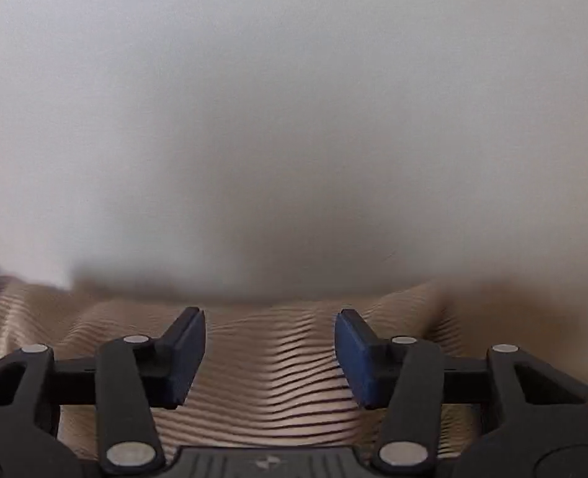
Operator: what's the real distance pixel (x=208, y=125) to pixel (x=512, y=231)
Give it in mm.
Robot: around 180 millimetres
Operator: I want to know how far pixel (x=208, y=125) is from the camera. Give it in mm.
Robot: around 251 millimetres
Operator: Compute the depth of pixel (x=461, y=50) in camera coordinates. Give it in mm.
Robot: around 197 millimetres
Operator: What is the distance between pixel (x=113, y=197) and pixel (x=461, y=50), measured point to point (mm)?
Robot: around 235 millimetres
